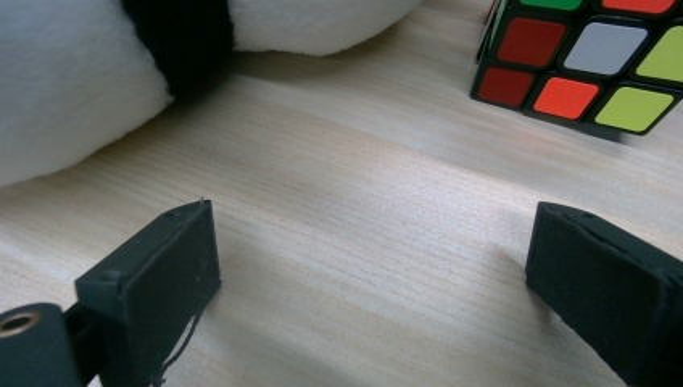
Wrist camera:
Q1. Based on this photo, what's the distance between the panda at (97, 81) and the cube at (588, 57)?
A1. 12.7 cm.

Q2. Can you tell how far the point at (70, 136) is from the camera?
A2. 8.2 cm.

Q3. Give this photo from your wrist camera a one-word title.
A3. Toys

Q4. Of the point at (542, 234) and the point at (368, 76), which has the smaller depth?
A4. The point at (542, 234).

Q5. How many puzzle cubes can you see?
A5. There is one puzzle cube.

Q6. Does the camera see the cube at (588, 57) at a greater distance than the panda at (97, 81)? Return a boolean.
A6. True

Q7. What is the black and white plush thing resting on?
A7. A pale wood-grain surface

